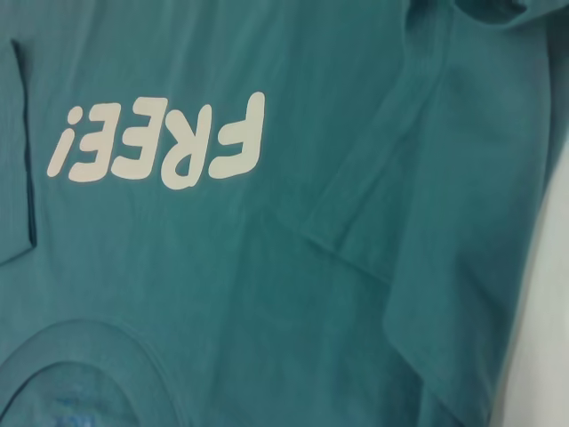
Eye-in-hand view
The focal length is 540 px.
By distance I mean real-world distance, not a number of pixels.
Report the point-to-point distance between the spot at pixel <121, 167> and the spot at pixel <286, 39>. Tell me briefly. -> It comes to 5.2 inches.
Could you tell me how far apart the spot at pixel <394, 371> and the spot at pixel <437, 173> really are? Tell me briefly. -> It comes to 3.3 inches.
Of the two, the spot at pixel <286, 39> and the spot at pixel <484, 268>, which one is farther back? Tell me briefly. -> The spot at pixel <286, 39>.
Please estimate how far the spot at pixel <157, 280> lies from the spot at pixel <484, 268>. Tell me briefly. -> It's about 6.9 inches.
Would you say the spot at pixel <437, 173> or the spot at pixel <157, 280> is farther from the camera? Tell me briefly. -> I think the spot at pixel <157, 280>.
